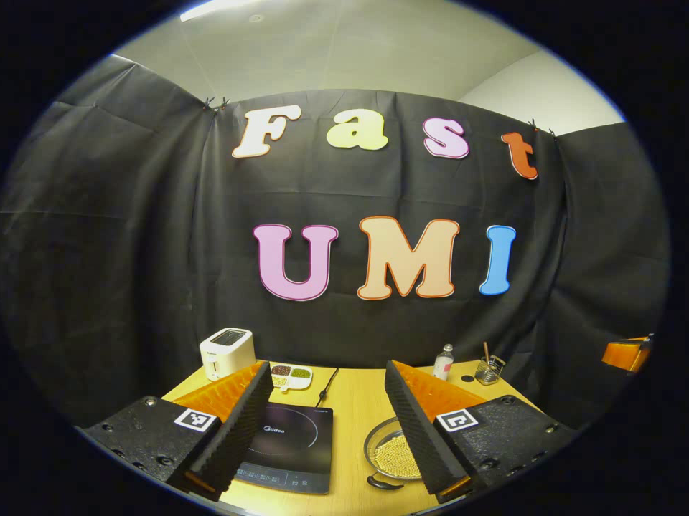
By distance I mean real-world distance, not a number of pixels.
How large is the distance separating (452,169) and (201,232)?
39.85 inches

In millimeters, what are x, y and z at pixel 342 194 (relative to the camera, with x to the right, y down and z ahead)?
(-5, -251, 772)

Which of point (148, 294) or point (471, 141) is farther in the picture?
point (471, 141)

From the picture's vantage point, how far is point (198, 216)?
2.547 feet

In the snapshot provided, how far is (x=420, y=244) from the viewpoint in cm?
76.2

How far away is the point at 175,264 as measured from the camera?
736 millimetres

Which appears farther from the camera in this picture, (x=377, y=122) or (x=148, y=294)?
(x=377, y=122)

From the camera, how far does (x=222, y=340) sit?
62.2 cm

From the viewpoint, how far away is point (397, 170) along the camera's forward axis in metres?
0.761

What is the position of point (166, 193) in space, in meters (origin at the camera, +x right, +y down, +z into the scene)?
(-0.674, -0.286, 0.649)

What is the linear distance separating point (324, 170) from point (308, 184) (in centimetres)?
8.2

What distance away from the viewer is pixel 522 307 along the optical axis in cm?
70.1

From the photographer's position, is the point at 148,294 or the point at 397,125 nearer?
the point at 148,294

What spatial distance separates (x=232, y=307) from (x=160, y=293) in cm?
30.5

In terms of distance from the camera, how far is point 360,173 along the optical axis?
772mm

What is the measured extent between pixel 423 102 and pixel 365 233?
74.0 centimetres

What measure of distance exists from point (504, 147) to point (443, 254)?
628mm

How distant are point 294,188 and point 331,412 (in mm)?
809

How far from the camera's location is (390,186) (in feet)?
2.517

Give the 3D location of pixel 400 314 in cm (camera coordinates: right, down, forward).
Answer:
(20.0, 22.9, 77.8)

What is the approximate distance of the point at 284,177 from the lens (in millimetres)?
771
